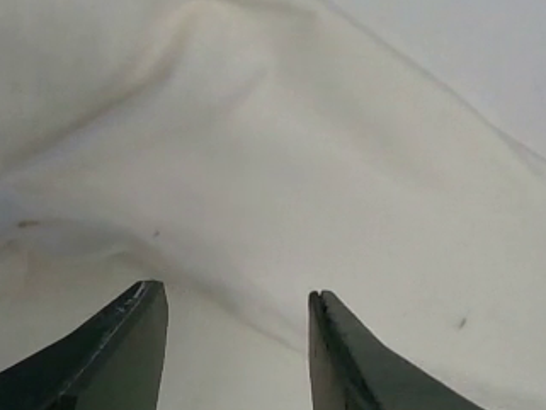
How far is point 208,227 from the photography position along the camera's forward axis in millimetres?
209

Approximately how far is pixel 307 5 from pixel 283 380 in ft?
0.413

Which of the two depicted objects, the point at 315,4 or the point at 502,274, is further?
the point at 502,274

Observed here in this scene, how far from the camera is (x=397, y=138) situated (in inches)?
9.43

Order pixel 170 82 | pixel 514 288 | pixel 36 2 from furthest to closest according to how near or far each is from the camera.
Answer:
pixel 514 288 > pixel 170 82 > pixel 36 2

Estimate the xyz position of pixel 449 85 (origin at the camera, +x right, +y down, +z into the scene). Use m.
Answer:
(0.065, -0.043, 0.247)

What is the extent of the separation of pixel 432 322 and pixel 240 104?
4.74 inches

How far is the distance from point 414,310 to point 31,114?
15.7 centimetres

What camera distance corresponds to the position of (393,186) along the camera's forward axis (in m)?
0.243

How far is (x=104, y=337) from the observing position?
0.107 m

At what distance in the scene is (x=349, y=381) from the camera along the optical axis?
0.297 ft

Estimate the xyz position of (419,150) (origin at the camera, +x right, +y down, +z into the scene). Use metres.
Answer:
(0.053, -0.020, 0.246)

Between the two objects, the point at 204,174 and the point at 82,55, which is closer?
the point at 82,55

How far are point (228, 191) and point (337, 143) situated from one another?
43 mm

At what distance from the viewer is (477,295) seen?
27.4cm

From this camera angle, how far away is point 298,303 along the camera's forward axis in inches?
9.10

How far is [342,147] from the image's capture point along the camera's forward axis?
0.751 feet

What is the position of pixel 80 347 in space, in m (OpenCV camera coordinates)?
(-0.030, 0.022, 0.102)

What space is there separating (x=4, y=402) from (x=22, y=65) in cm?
11.7

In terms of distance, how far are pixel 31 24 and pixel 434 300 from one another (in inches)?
6.91

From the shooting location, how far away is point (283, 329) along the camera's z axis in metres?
0.230

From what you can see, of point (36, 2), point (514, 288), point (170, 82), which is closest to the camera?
point (36, 2)
